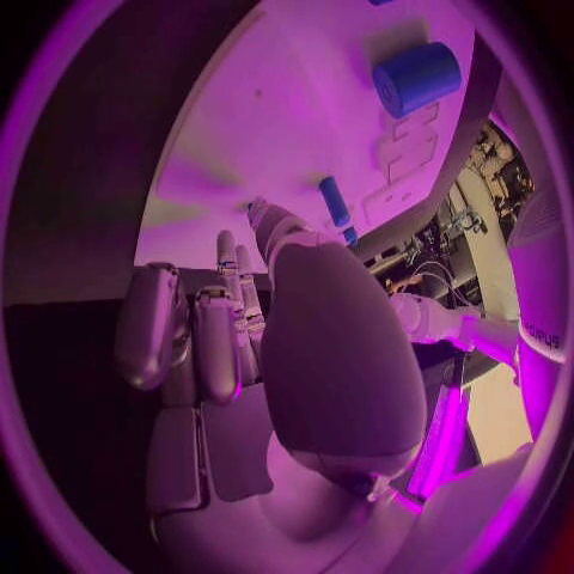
the peg at pixel (335, 201) observed depth (mm) = 133
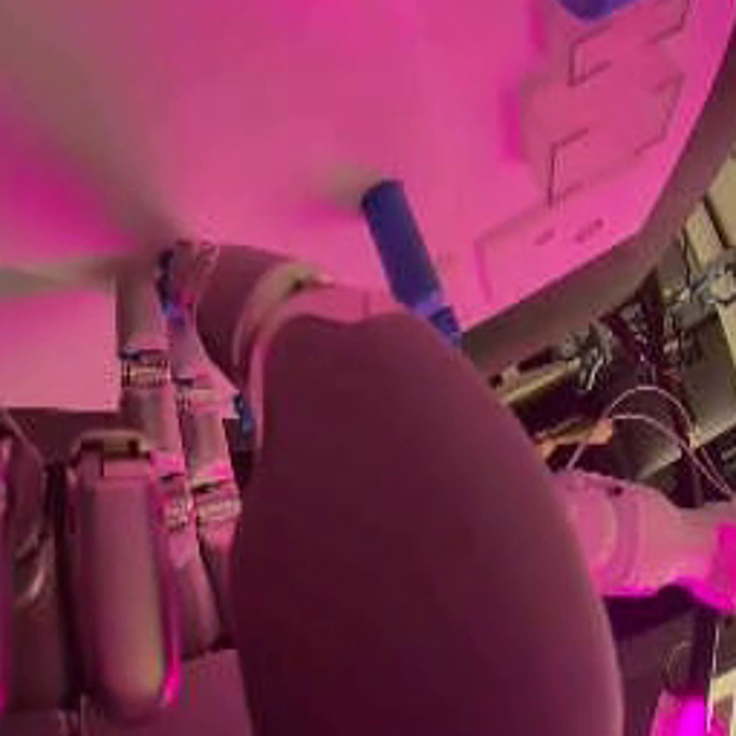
the peg at pixel (405, 252) observed depth (mm) = 125
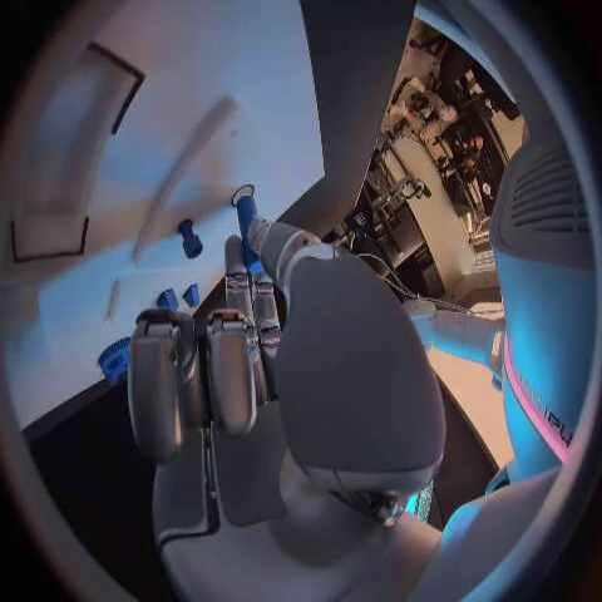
the blue peg at pixel (245, 211) observed depth (mm) = 119
